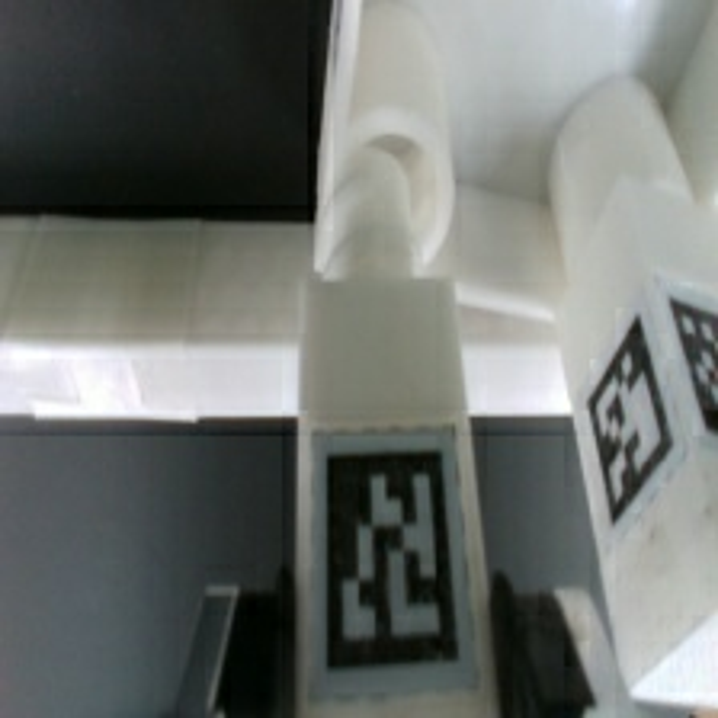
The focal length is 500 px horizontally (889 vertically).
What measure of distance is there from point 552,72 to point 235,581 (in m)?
0.23

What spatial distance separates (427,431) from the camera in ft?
0.27

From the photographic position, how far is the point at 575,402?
14.8 cm

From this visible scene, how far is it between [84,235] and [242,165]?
0.173 ft

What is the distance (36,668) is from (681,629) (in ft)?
1.26

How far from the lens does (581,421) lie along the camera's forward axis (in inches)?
5.67

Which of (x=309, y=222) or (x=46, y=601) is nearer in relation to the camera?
(x=309, y=222)

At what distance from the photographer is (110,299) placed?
6.11 inches

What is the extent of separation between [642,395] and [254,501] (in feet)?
0.59

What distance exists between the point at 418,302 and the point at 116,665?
33.1 centimetres

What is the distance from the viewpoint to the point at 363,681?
0.234ft

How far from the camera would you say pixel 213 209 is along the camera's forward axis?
0.547ft

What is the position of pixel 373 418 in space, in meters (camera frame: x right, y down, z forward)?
(0.002, 0.006, 0.082)

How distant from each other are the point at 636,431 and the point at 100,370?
0.15 meters

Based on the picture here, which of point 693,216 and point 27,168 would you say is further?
point 27,168

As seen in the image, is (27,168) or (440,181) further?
(27,168)

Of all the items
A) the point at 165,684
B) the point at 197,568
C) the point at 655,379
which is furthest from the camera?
the point at 165,684

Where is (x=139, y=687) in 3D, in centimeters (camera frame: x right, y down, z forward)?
(-15.8, 13.3, 35.8)

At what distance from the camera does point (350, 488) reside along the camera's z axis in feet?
0.26

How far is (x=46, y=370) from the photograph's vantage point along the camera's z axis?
0.501 feet

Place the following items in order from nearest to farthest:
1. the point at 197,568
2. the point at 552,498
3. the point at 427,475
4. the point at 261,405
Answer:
the point at 427,475 → the point at 261,405 → the point at 552,498 → the point at 197,568

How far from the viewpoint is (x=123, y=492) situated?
245 mm

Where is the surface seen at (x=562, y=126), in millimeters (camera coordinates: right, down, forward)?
(60, -39, 154)
